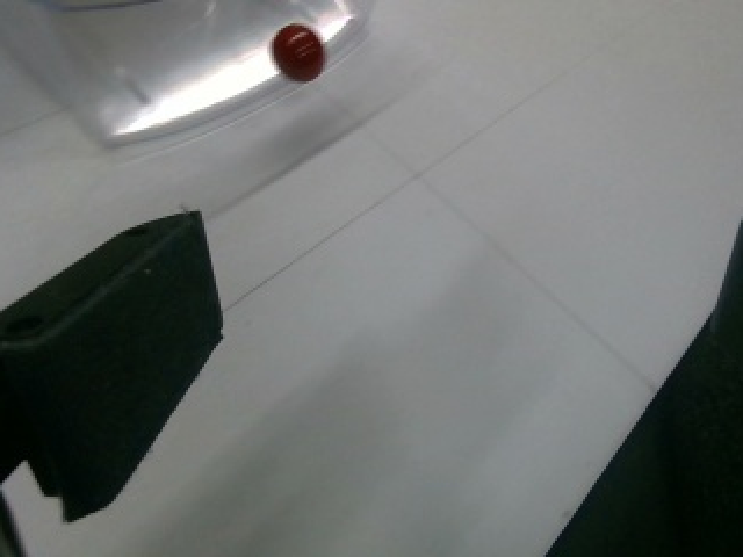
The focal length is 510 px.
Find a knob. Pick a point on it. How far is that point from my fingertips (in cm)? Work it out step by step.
Where the fingertips would meet: at (454, 256), depth ≈ 10.8 cm
Knob: at (300, 52), depth ≈ 15.5 cm
Forward = object depth - fingertip depth = 15.5 - 10.8 = 4.7 cm
Right of the fingertips ≈ -4.5 cm
Down from the fingertips ≈ -6.6 cm
Distance = sqrt(forward^2 + right^2 + down^2) = sqrt(4.7^2 + (-4.5)^2 + (-6.6)^2) = 9.3 cm
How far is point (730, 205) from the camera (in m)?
0.21
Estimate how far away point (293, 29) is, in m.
0.15
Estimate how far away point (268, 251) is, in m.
0.16
